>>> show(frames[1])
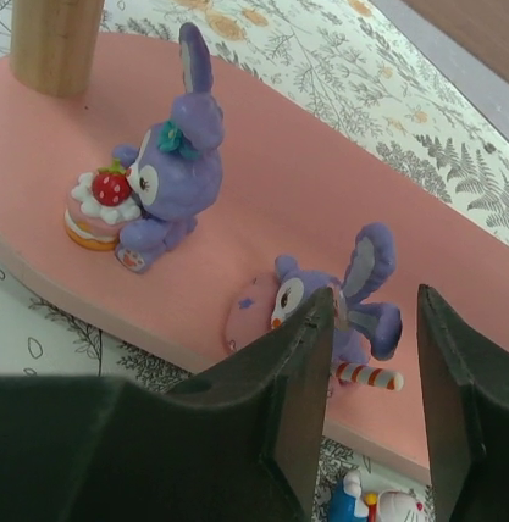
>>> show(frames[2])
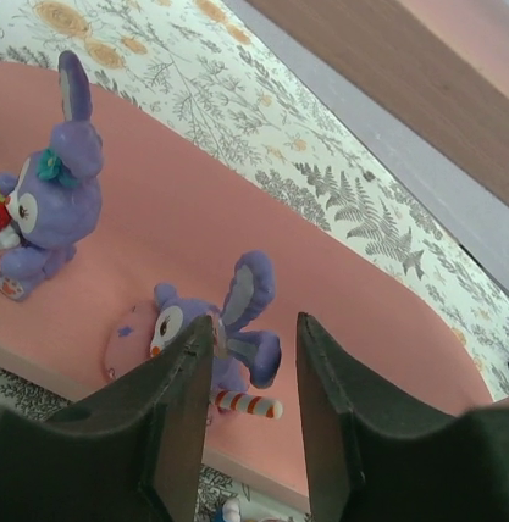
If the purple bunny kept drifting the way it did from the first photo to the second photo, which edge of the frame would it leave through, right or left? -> left
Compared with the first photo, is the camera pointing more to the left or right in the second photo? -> right
